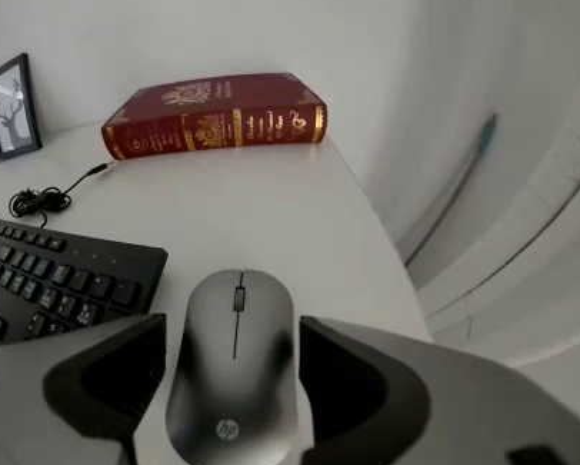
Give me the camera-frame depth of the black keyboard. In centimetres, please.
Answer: about 8.5cm
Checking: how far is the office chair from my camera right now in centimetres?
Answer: no office chair in this image
